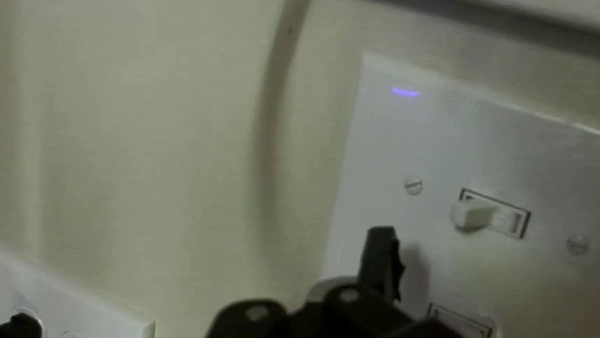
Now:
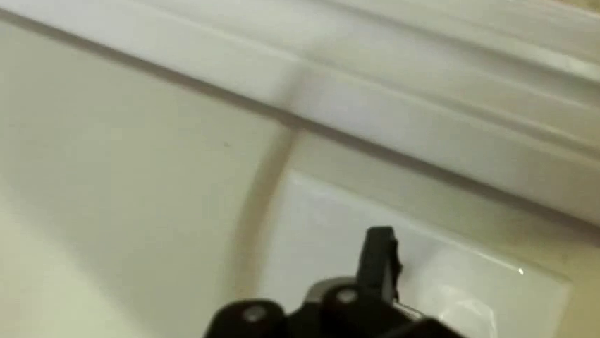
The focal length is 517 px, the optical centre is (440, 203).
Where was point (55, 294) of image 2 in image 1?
[128, 216]
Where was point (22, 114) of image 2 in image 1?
[75, 21]
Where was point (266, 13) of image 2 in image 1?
out of view
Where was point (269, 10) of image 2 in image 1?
out of view
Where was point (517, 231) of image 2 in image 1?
out of view
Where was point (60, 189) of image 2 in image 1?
[120, 101]
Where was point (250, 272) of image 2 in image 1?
[326, 178]
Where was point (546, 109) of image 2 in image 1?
out of view
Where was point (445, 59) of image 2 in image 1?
out of view
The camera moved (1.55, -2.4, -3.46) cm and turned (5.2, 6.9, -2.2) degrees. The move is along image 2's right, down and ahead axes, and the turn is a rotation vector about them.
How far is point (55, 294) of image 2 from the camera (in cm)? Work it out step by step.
In image 1: (128, 216)
Lens distortion: small
Without the rotation = (128, 216) rotated by (-5.2, -6.9, 2.2) degrees = (33, 252)
Shift in y = 252 - 294 = -42 px
Pixels from centre = 252 - 203 = 49 px
Depth = (focal length * move down - pixels from centre * move ahead) / shift = (517 * (-2.4) - 49 * (-3.46)) / (-42) = (-1240.8 - (-169.54)) / (-42) = -1071.26 / (-42) = 25.5 cm
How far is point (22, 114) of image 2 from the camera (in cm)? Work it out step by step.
In image 1: (75, 21)
Lens distortion: small
Without the rotation = (75, 21) rotated by (-5.2, -6.9, 2.2) degrees = (-7, 41)
Shift in y = 41 - 114 = -73 px
Pixels from centre = 41 - 203 = -162 px
Depth = (focal length * move down - pixels from centre * move ahead) / shift = (517 * (-2.4) - (-162) * (-3.46)) / (-73) = (-1240.8 - 560.52) / (-73) = -1801.32 / (-73) = 24.7 cm
